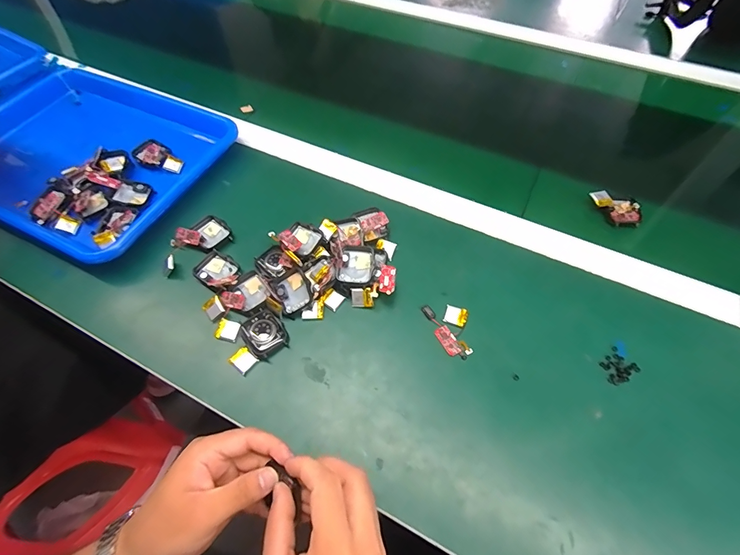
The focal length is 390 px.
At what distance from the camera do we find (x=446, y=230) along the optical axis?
1.474 feet

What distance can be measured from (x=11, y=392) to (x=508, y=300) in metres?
0.659

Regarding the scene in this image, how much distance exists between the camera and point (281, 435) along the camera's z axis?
32.8 cm

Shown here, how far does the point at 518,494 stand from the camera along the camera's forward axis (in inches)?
12.10

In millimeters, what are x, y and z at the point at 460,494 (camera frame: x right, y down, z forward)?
(72, 173, 307)

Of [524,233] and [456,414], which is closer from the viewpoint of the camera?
[456,414]

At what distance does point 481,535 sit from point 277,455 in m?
0.165

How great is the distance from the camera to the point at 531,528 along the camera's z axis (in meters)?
0.295

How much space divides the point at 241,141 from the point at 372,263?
0.270 metres

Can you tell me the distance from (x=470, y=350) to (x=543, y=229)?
0.173 meters

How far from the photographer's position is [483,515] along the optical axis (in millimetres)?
298

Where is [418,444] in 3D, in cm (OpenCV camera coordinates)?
(4.1, 14.2, 32.8)

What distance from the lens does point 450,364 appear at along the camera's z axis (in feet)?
1.183

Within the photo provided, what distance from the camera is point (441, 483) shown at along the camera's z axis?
0.312 meters

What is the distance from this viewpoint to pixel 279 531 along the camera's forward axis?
257 mm

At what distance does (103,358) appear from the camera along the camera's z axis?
1.995 feet

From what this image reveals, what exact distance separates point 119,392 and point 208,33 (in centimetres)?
125.7

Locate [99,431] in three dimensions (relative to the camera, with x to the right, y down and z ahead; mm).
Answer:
(-507, 289, 721)

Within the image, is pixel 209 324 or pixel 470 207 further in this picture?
pixel 470 207

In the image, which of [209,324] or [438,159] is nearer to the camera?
[209,324]

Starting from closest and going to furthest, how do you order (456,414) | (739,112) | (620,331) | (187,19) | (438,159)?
(456,414) → (620,331) → (438,159) → (739,112) → (187,19)

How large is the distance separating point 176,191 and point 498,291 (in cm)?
37.9

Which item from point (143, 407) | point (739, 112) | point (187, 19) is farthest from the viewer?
point (187, 19)
